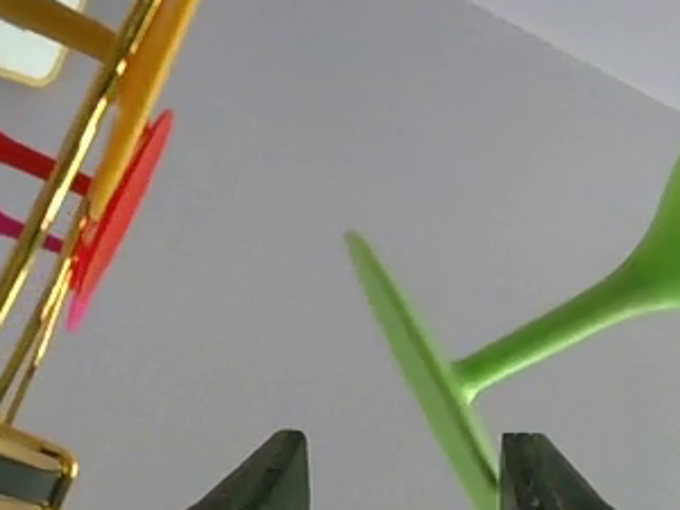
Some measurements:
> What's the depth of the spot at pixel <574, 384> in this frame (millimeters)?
875 mm.
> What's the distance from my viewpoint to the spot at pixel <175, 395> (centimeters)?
79 cm.
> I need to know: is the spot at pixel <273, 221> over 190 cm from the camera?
No.
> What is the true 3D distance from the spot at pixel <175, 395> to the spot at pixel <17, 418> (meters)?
0.13 m.
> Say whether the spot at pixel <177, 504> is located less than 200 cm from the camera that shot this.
Yes.
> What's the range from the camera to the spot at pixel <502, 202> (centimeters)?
92 cm.
